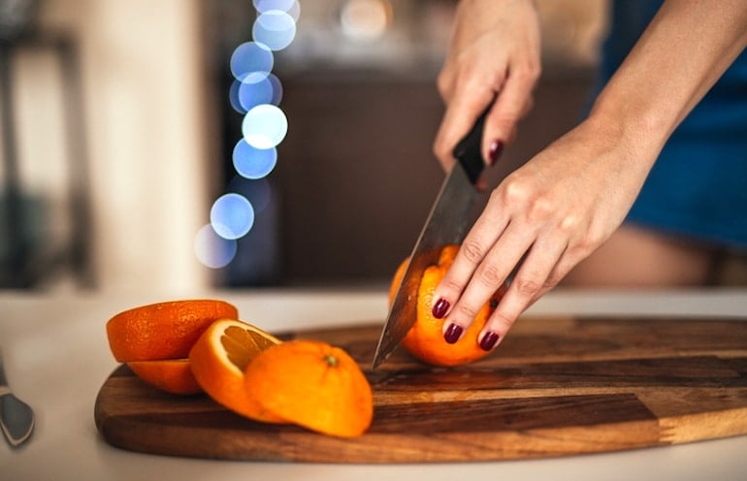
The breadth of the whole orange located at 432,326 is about 0.072 m.
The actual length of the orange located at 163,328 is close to 0.078 m.
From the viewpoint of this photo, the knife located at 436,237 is 0.775 m away.
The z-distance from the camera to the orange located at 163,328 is 0.688 m.
